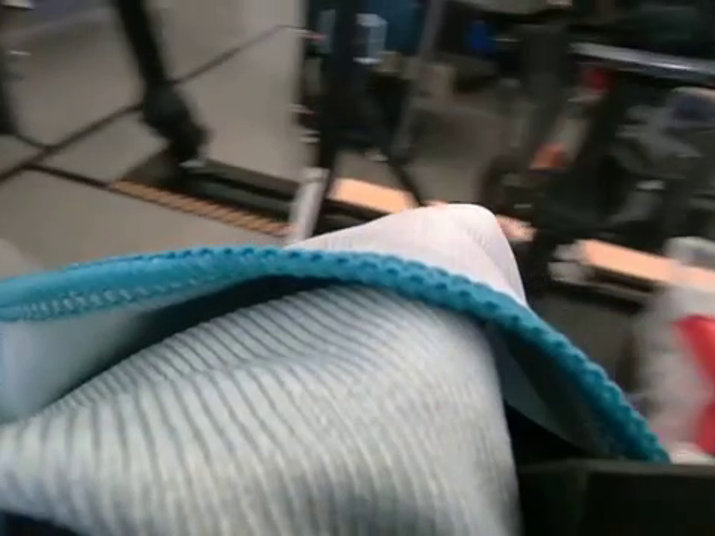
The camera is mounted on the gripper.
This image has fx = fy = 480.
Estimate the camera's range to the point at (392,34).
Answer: roughly 2.453 m
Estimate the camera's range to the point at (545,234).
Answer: roughly 0.701 m
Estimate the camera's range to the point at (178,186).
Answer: roughly 0.808 m
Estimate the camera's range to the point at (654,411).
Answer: roughly 0.349 m
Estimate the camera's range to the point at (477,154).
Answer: roughly 2.758 m
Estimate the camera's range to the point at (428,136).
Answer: roughly 2.851 m
